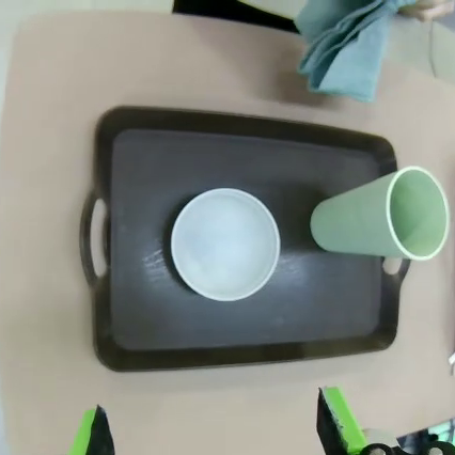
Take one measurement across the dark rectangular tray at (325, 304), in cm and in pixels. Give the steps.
Real size ≈ 30.7 cm
Edges: (237, 115), (249, 362)
Size in pixels = √((249 − 237)² + (362 − 115)²) = 247 px
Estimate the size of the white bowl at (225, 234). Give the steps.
Real size ≈ 13.2 cm
Edges: (225, 188), (225, 300)
Size in pixels = 300 − 188 = 112 px
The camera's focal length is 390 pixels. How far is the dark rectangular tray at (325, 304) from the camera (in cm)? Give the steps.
Depth = focal length × real size / size in pixels = 390 × 30.7 / 247 = 48.5 cm
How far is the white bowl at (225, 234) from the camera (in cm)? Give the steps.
Depth = focal length × real size / size in pixels = 390 × 13.2 / 112 = 46.0 cm
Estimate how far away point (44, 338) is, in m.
0.410
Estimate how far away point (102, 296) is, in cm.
42.7
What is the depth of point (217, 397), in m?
0.473
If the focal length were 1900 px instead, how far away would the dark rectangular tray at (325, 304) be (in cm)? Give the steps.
Depth = focal length × real size / size in pixels = 1900 × 30.7 / 247 = 236.2 cm
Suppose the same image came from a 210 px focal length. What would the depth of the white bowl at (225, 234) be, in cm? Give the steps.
Depth = focal length × real size / size in pixels = 210 × 13.2 / 112 = 24.8 cm
